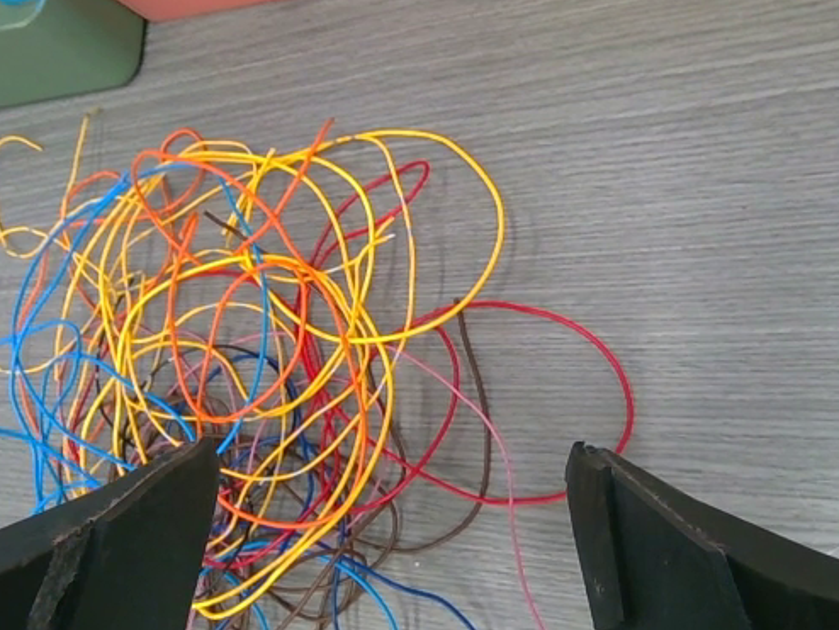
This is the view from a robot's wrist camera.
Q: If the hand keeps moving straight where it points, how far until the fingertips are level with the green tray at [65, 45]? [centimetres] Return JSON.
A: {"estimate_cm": 23.9}
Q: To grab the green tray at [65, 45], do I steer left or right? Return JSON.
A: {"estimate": "left"}
